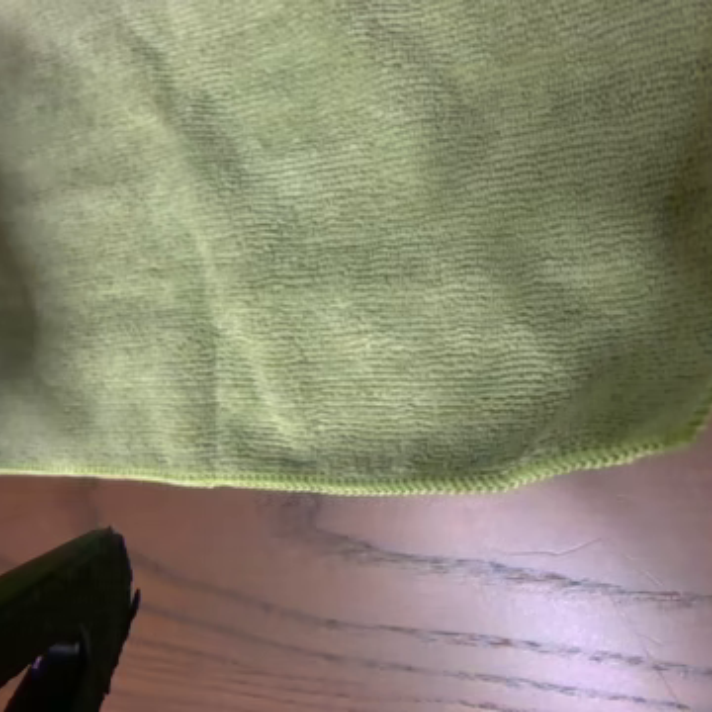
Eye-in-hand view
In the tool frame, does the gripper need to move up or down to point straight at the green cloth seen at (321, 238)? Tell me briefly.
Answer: Go up.
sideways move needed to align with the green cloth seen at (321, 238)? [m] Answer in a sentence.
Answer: Measured sideways from the fingers, the position of the green cloth seen at (321, 238) is 0.033 meters to the left.
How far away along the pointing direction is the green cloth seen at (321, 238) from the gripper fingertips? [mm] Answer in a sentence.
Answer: The approach depth from the fingertips to the green cloth seen at (321, 238) is about 104 millimeters.
